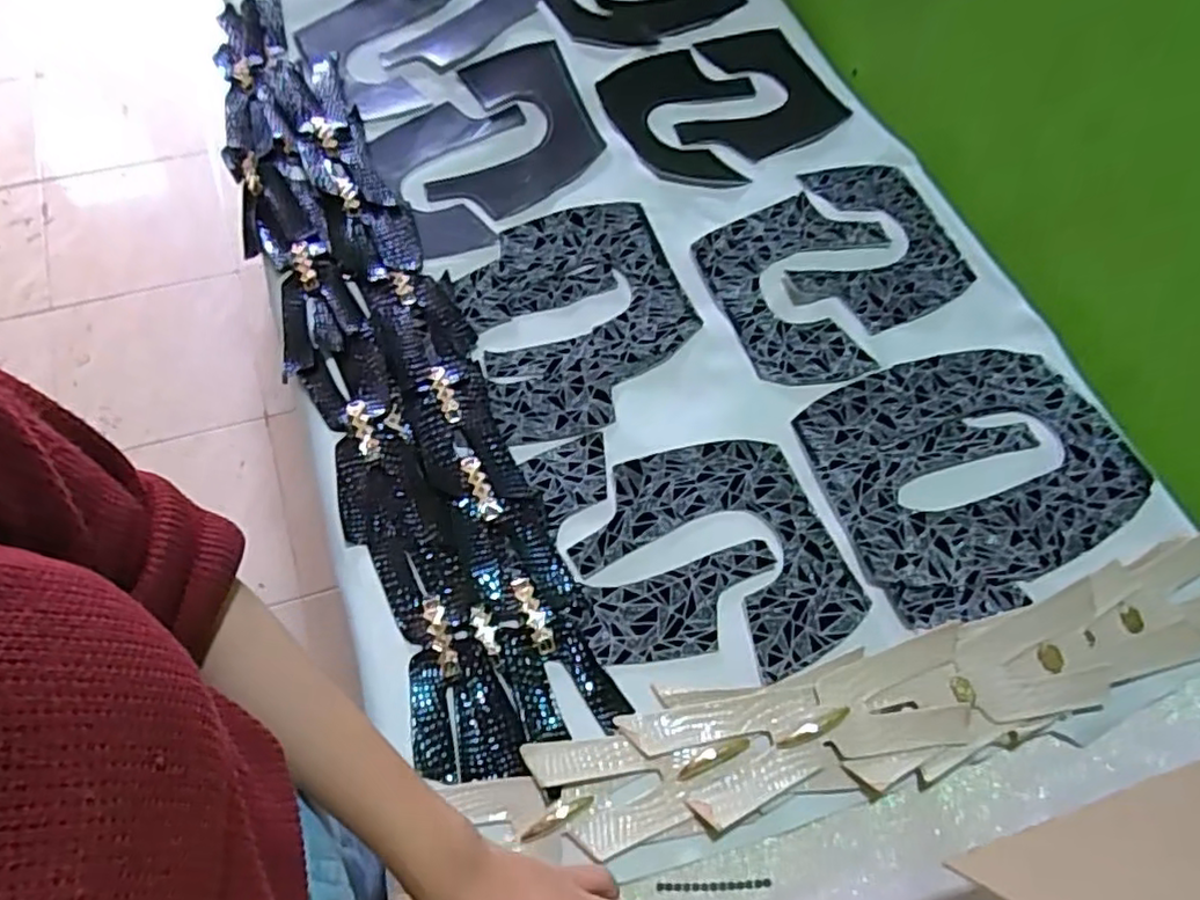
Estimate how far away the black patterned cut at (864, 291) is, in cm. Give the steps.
Edges: (737, 336), (936, 216)
Actual size ≈ 20.5 cm
Apparent size = √((936 − 737)² + (336 − 216)²) = 232 px
Focal length ≈ 720 px
Distance = focal length × actual size ÷ apparent size = 720 × 20.5 ÷ 232 = 63.6 cm
